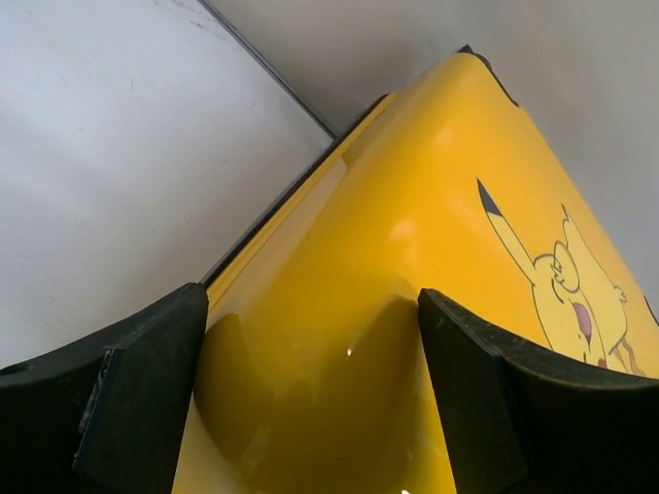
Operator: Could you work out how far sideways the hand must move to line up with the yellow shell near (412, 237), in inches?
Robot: right 1.5 in
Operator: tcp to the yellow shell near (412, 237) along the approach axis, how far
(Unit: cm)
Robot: 2.3 cm
